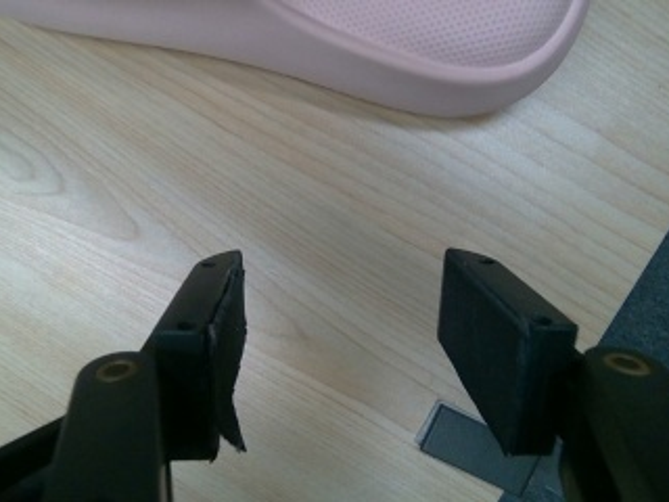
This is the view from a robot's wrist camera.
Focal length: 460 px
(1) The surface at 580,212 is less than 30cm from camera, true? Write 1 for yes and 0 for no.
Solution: 1
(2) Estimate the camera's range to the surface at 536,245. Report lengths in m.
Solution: Close to 0.186m.
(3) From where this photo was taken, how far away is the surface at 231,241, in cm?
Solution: Roughly 18.2cm.
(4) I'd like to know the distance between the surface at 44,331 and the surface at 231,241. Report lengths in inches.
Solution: About 3.4in.
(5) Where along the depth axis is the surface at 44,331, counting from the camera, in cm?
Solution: Looks like 18.0cm.
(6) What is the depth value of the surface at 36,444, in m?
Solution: Close to 0.062m.
